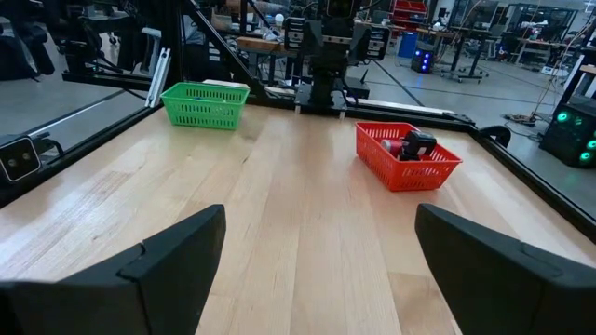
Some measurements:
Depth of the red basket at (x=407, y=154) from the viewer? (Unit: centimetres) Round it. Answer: Around 48 cm.
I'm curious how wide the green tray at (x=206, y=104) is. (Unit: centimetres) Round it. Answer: Just about 15 cm.
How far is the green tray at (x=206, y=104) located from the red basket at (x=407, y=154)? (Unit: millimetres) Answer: 363 mm or so.
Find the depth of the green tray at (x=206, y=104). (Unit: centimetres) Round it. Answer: Close to 56 cm.
